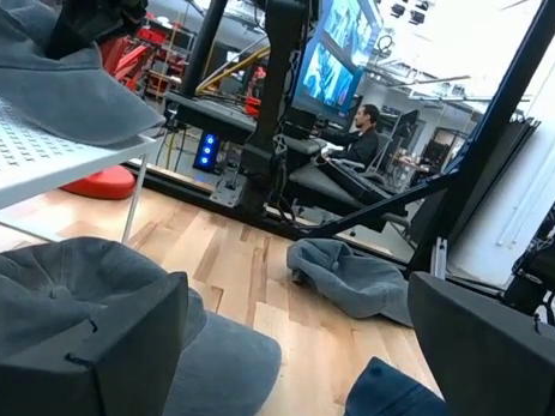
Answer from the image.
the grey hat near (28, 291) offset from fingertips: left: 197 mm, down: 103 mm, forward: 169 mm
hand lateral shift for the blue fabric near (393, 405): right: 95 mm
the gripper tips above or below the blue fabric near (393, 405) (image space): above
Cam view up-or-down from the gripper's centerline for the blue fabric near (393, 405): down
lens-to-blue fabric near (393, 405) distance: 316 mm
